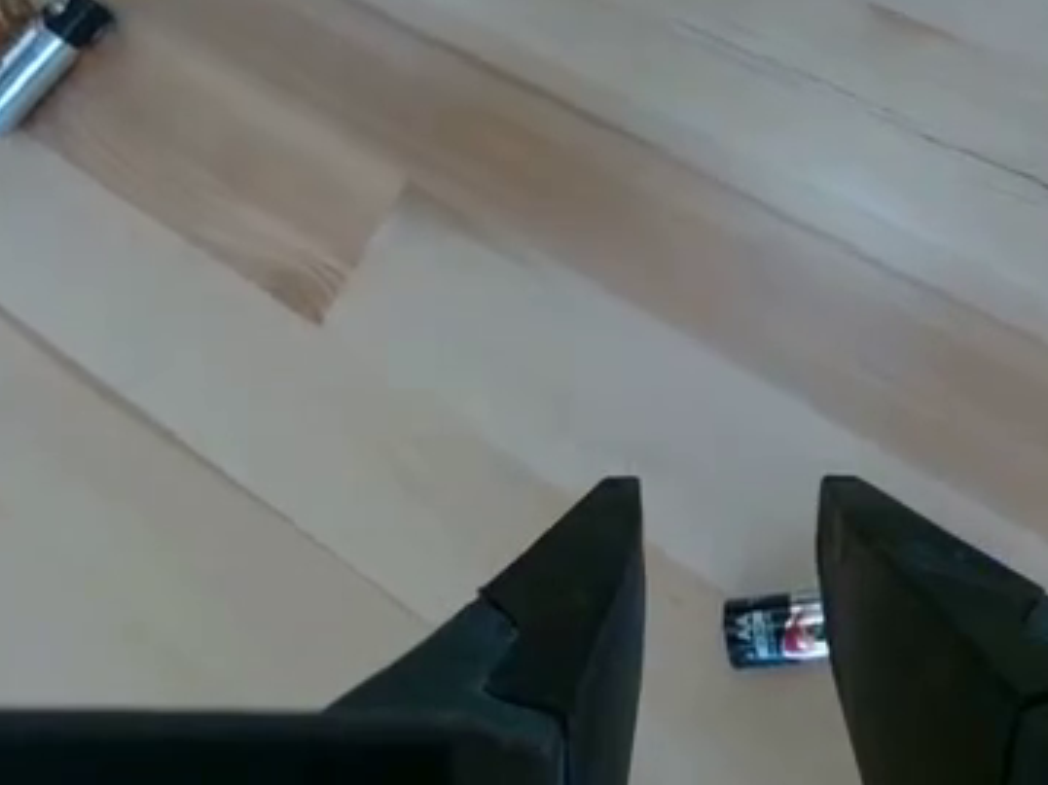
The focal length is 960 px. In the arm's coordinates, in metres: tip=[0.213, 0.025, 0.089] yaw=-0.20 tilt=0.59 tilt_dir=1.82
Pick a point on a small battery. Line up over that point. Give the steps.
Small battery: pixel (775, 628)
Going straight down, the gripper lands at: (815, 525)
Gap right in the image ≈ -0.007 m
Gap up in the image ≈ -0.020 m
Image right, in the arm's axes = (cos(yaw), sin(yaw)) = (cos(-0.20), sin(-0.20)) = (0.980, -0.199)
Image up, in the arm's axes = (-sin(yaw), cos(yaw)) = (0.199, 0.980)
Move = gap right * image right + gap up * image up = -0.007 * (0.980, -0.199) + (-0.020) * (0.199, 0.980) = (-0.011, -0.018) m
Goal = tip + move = (0.213, 0.025) + (-0.011, -0.018) = (0.202, 0.007) m
Distance to move = sqrt((-0.011)^2 + (-0.018)^2) = 0.021 m
Already lined up (within 0.02 m)? 0.021 >= 0.02, so no
